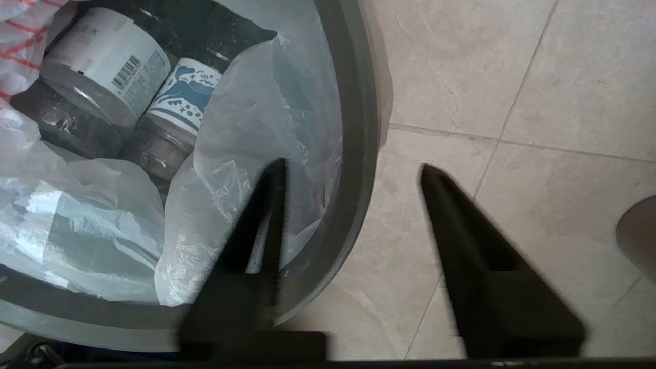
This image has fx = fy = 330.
Please identify which of the point at column 137, row 22 and the point at column 505, row 194 is nearest the camera. -> the point at column 137, row 22
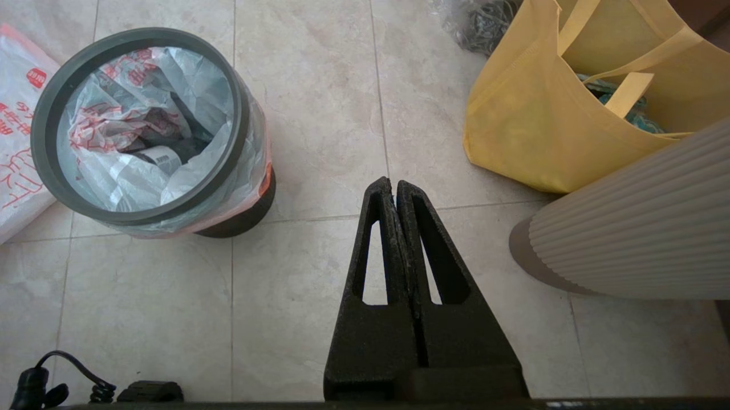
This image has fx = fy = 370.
Please identify which of the point at column 174, row 60 and the point at column 93, row 35 is nearest the camera. -> the point at column 174, row 60
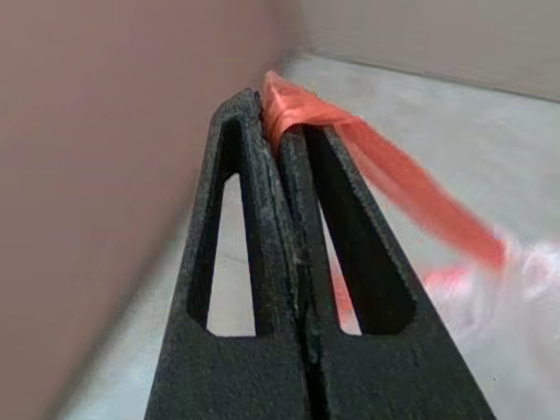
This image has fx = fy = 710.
Please identify which of the point at column 33, row 256 and the point at column 190, row 139 is nearest the camera. -> the point at column 33, row 256
